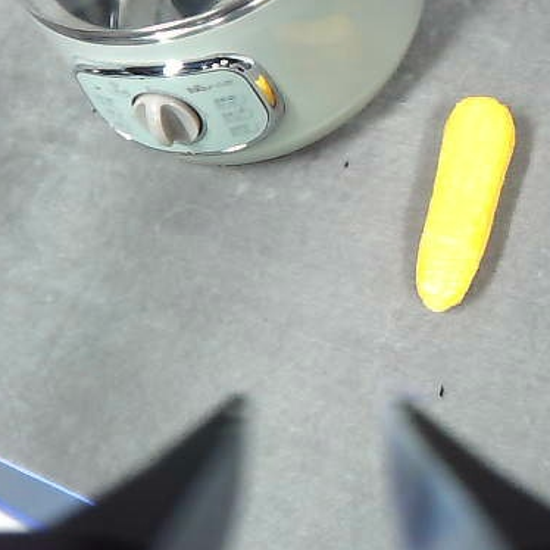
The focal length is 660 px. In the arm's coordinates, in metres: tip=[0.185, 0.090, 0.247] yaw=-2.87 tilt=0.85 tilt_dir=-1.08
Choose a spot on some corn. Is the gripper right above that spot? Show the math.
Corn: pixel (465, 221)
Where the gripper would land: (432, 529)
Gap right in the picture: about 0.031 m
Gap up in the picture: about 0.157 m
Picture right, in the arm's axes = (cos(yaw), sin(yaw)) = (cos(-2.87), sin(-2.87)) = (-0.963, -0.268)
Picture up, in the arm's axes = (-sin(yaw), cos(yaw)) = (0.268, -0.963)
Move = gap right * picture right + gap up * picture up = 0.031 * (-0.963, -0.268) + 0.157 * (0.268, -0.963) = (0.012, -0.159) m
Target = tip + move = (0.185, 0.090) + (0.012, -0.159) = (0.197, -0.069) m
Distance to move = sqrt(0.012^2 + (-0.159)^2) = 0.159 m
Lined up (within 0.02 m)? 0.159 >= 0.02, so no
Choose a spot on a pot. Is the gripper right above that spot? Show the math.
Pot: pixel (230, 71)
Where the gripper would land: (432, 529)
Gap right in the picture: about -0.083 m
Gap up in the picture: about 0.217 m
Picture right, in the arm's axes = (cos(yaw), sin(yaw)) = (cos(-2.87), sin(-2.87)) = (-0.963, -0.268)
Picture up, in the arm's axes = (-sin(yaw), cos(yaw)) = (0.268, -0.963)
Move = gap right * picture right + gap up * picture up = -0.083 * (-0.963, -0.268) + 0.217 * (0.268, -0.963) = (0.138, -0.187) m
Target = tip + move = (0.185, 0.090) + (0.138, -0.187) = (0.323, -0.097) m
Distance to move = sqrt(0.138^2 + (-0.187)^2) = 0.232 m
Lined up (within 0.02 m)? 0.232 >= 0.02, so no
